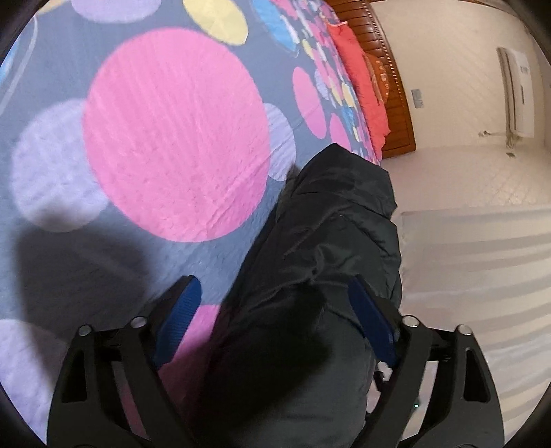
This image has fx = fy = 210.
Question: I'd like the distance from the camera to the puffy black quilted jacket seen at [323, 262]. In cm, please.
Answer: ~14.2 cm.

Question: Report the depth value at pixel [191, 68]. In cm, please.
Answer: ~11.5 cm.

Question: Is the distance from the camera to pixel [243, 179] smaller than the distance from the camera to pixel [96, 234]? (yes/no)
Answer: No.

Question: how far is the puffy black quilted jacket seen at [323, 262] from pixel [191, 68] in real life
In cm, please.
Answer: ~17.0 cm.

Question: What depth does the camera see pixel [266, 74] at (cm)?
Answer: ~20.2 cm.

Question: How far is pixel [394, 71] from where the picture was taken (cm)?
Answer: ~113.6 cm.

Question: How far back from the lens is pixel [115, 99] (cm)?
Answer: ~7.3 cm.

